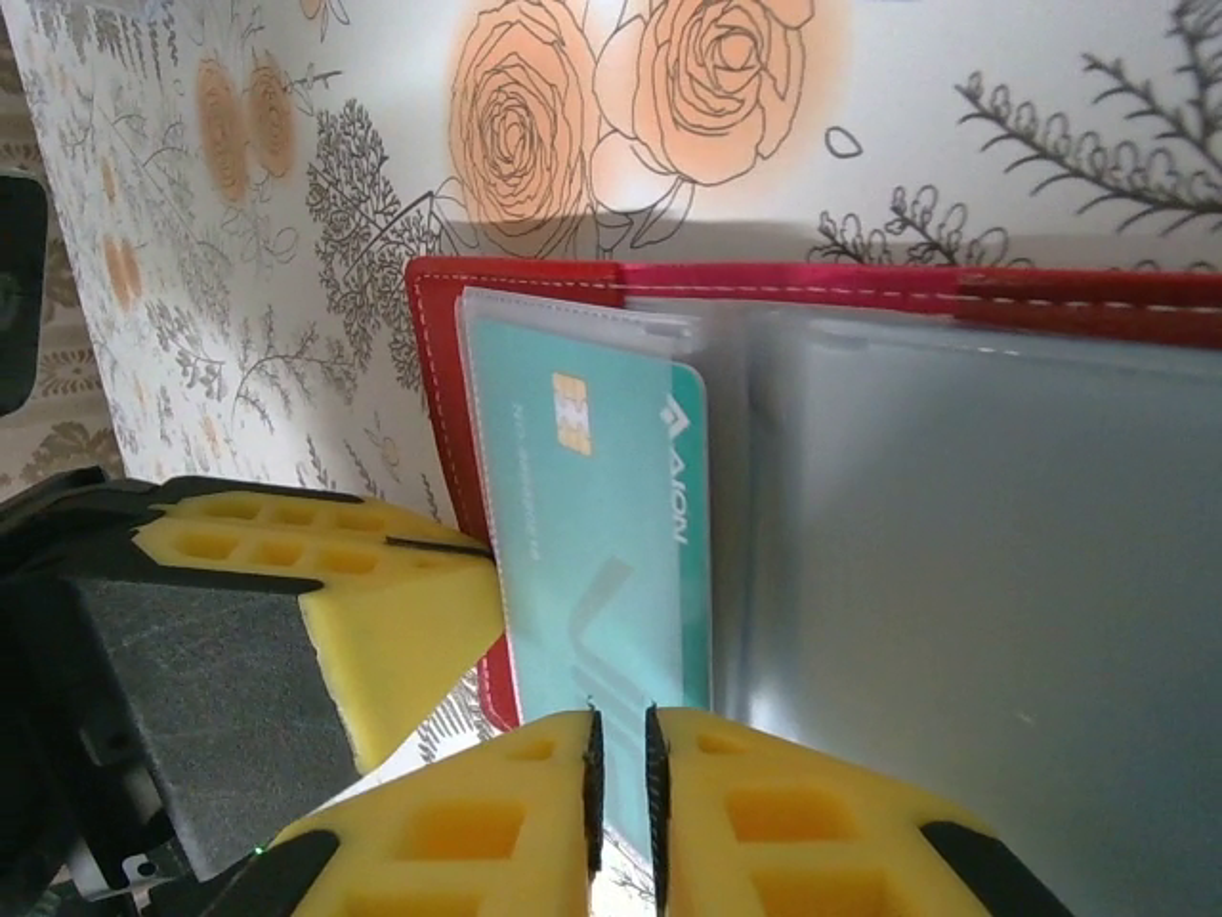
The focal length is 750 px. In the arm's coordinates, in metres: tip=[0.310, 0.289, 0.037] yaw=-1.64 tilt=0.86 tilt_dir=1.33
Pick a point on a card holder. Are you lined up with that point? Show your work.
Card holder: pixel (839, 289)
Where the gripper would land if lowered straight down: (714, 688)
Error right in the image ≈ 0.011 m
Error up in the image ≈ 0.055 m
Image right, in the arm's axes = (cos(yaw), sin(yaw)) = (cos(-1.64), sin(-1.64)) = (-0.069, -0.998)
Image up, in the arm's axes = (-sin(yaw), cos(yaw)) = (0.998, -0.069)
Move = error right × image right + error up × image up = 0.011 × (-0.069, -0.998) + 0.055 × (0.998, -0.069) = (0.054, -0.015) m
Target = tip + move = (0.310, 0.289) + (0.054, -0.015) = (0.364, 0.274) m
Length of the move = √(0.054² + (-0.015)²) = 0.056 m
Lined up (within 0.02 m)? 0.056 ≥ 0.02, so no
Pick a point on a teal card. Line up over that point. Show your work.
Teal card: pixel (604, 516)
Where the gripper would land if lowered straight down: (714, 688)
Error right in the image ≈ -0.019 m
Error up in the image ≈ 0.021 m
Image right, in the arm's axes = (cos(yaw), sin(yaw)) = (cos(-1.64), sin(-1.64)) = (-0.069, -0.998)
Image up, in the arm's axes = (-sin(yaw), cos(yaw)) = (0.998, -0.069)
Move = error right × image right + error up × image up = -0.019 × (-0.069, -0.998) + 0.021 × (0.998, -0.069) = (0.022, 0.018) m
Target = tip + move = (0.310, 0.289) + (0.022, 0.018) = (0.332, 0.307) m
Length of the move = √(0.022² + 0.018²) = 0.028 m
Lined up before the move (within 0.02 m)? 0.028 ≥ 0.02, so no
